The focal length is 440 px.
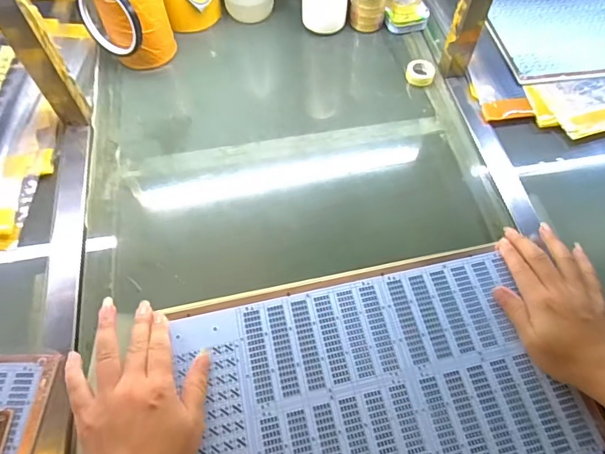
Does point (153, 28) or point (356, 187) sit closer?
point (356, 187)

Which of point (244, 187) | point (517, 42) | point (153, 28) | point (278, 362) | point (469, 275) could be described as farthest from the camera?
point (517, 42)

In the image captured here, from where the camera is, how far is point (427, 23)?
2.098 feet

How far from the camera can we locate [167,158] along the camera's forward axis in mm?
541

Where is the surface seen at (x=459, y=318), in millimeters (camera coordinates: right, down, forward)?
(157, 91, 431)

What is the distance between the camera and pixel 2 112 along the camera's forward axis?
542 mm

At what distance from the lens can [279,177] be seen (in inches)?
20.06

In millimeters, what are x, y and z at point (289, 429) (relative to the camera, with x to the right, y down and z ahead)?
(-11, 176, 384)

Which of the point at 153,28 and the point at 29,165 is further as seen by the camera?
the point at 153,28

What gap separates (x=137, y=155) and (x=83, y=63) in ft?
0.570

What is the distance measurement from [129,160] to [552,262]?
485 millimetres

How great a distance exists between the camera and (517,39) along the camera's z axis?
2.035 ft

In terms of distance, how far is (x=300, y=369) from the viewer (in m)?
0.408

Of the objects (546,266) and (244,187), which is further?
(244,187)

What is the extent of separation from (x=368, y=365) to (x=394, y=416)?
0.049m

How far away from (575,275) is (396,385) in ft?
0.690

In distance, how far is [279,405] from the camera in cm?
39.4

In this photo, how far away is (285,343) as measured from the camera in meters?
0.420

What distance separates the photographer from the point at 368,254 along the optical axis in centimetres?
48.1

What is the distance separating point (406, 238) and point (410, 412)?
182mm

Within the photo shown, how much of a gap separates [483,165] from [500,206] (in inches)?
2.27

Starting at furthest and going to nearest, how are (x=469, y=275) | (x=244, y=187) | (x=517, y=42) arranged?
1. (x=517, y=42)
2. (x=244, y=187)
3. (x=469, y=275)

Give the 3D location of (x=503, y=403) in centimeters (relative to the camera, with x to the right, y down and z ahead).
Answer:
(18.3, 16.0, 39.1)
